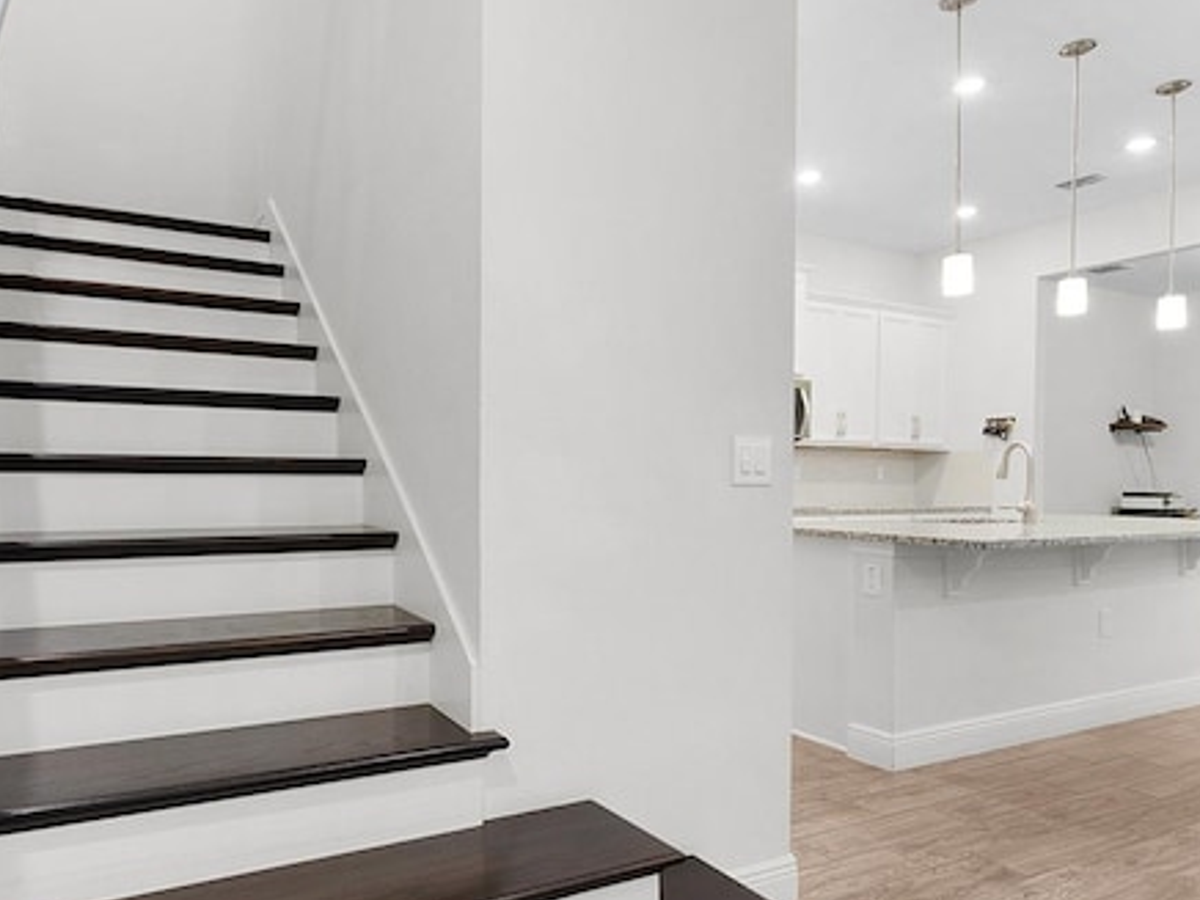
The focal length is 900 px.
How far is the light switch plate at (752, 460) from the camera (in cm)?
218.8
